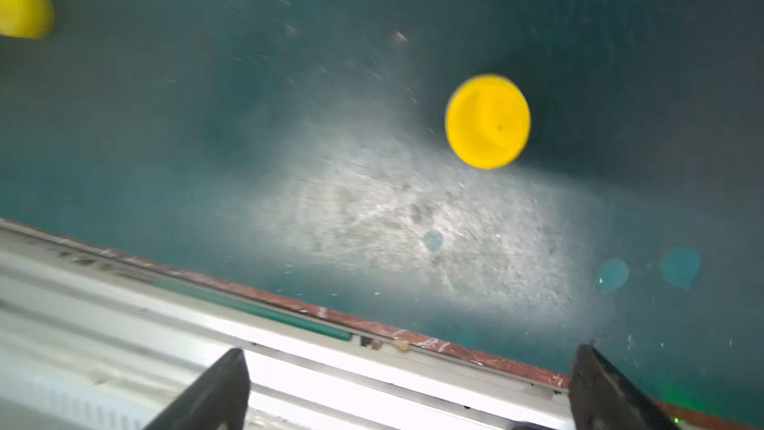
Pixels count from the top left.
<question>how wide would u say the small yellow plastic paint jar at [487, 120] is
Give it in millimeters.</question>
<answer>30mm</answer>
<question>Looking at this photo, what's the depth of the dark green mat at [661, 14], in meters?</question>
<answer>0.144m</answer>
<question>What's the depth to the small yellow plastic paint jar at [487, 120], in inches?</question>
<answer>5.2in</answer>
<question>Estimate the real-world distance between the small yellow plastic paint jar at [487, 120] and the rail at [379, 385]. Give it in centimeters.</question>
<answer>16.6cm</answer>
